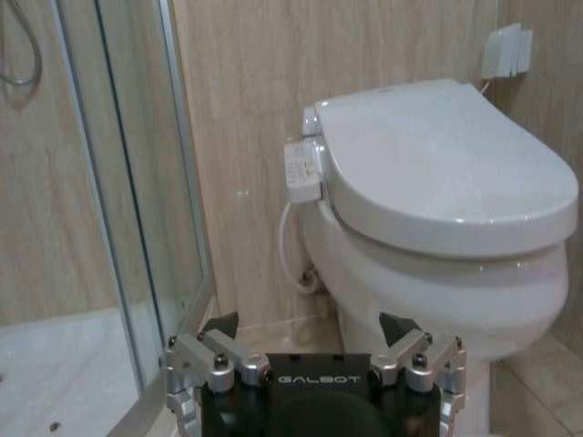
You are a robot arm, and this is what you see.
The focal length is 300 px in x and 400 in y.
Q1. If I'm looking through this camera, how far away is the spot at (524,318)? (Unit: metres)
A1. About 0.406 m.

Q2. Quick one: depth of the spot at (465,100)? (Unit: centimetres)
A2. About 65.6 cm.

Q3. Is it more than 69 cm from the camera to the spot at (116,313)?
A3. Yes.

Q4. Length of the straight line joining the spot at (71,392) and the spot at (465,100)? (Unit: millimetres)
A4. About 1146 mm.

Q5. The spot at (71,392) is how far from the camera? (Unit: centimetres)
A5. About 80.3 cm.

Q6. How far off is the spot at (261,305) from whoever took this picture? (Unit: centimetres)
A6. About 112.7 cm.

